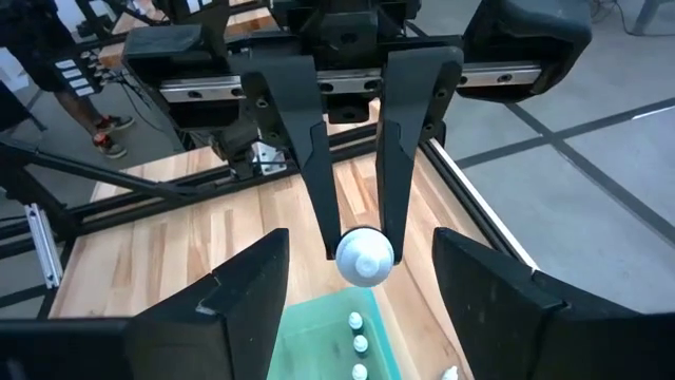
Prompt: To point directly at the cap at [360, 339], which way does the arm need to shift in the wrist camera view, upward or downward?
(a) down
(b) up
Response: a

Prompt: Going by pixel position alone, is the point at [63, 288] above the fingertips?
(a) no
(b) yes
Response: a

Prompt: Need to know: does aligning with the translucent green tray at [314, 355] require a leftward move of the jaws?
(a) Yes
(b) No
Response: a

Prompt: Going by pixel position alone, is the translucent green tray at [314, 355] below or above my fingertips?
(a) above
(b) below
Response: b

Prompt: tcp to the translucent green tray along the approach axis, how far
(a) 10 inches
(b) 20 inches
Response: a

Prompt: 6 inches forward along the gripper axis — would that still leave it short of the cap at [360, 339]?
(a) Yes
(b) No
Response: a

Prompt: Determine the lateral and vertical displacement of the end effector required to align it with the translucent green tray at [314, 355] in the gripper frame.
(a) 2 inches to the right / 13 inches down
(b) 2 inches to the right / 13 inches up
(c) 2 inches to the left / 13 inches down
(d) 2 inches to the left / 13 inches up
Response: c

